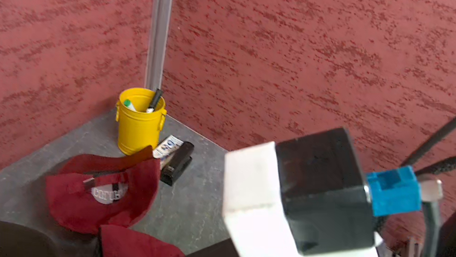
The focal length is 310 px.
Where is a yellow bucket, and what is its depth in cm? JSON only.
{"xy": [140, 125], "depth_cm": 65.5}
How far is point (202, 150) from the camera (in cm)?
76.9
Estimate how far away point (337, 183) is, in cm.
9.2
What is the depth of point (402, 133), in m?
0.609
